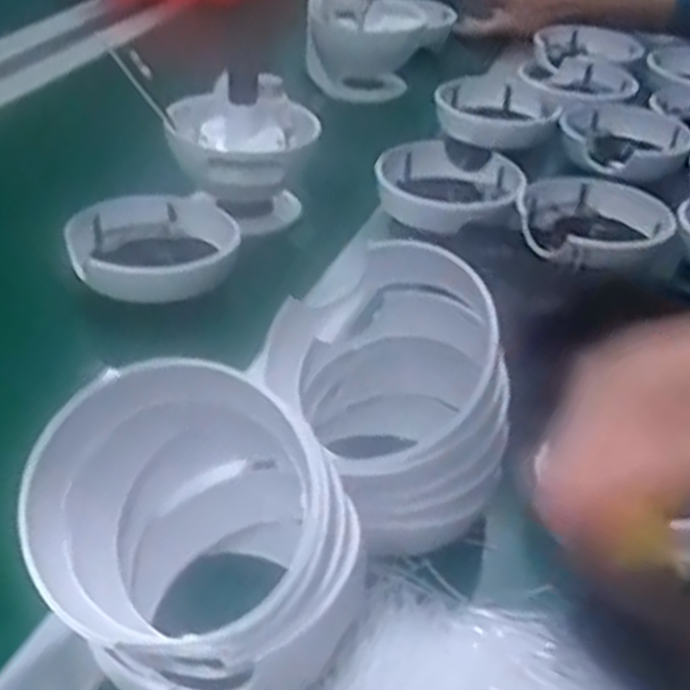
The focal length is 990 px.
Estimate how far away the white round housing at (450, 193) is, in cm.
81.1
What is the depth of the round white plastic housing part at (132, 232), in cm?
71.3
